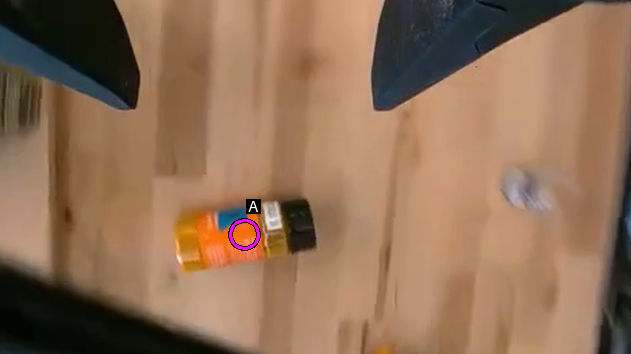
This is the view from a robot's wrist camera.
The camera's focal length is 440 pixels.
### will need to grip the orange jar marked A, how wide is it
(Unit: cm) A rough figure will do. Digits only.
5

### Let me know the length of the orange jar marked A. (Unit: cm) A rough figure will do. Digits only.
11

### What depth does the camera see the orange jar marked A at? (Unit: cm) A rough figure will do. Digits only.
34

